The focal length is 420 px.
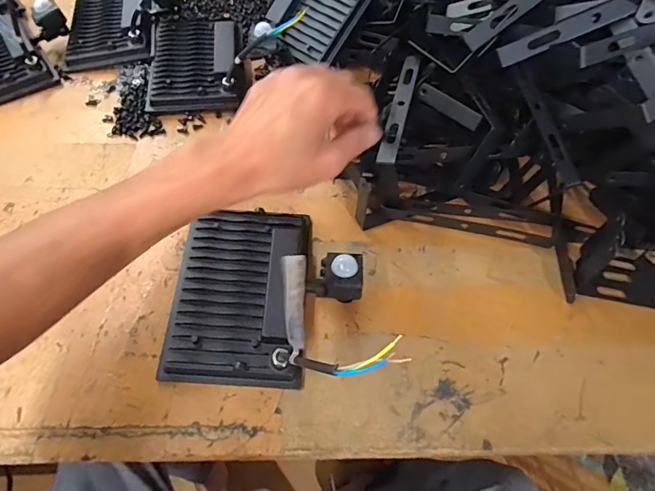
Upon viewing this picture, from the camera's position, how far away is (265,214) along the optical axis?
445 millimetres

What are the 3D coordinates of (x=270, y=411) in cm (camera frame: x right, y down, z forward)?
(-5.0, 14.4, 37.3)

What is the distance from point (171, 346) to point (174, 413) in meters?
0.06

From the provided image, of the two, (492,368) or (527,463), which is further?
(527,463)

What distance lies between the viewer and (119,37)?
55.7 cm

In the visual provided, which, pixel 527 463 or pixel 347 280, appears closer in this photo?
pixel 347 280

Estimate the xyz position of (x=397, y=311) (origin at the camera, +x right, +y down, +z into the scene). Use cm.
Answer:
(6.8, 6.3, 42.2)

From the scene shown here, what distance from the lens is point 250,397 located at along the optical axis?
0.38 meters

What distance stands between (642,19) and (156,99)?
0.52 metres

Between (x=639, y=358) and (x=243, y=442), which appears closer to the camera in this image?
(x=243, y=442)

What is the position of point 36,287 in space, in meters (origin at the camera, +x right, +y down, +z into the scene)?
(-0.170, 0.024, 0.236)

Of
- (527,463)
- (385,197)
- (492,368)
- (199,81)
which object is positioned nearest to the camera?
(492,368)

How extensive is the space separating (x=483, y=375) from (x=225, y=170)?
299mm

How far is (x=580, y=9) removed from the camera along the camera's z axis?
39.7 cm

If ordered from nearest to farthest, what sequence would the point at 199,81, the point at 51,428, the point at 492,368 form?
1. the point at 51,428
2. the point at 492,368
3. the point at 199,81

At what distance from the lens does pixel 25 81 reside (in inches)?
20.70

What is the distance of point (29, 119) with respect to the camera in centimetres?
51.4

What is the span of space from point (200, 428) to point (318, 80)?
0.976 ft

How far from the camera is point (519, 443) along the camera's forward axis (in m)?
0.38

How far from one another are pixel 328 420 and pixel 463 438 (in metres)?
0.12

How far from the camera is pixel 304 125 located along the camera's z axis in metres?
0.27

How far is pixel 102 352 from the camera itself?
38.3 centimetres

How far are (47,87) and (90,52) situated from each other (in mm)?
76
